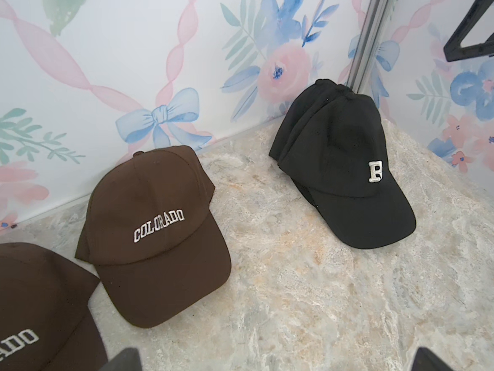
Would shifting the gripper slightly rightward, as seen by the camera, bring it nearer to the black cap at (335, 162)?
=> yes
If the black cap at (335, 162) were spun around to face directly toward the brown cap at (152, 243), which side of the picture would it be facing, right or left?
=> left
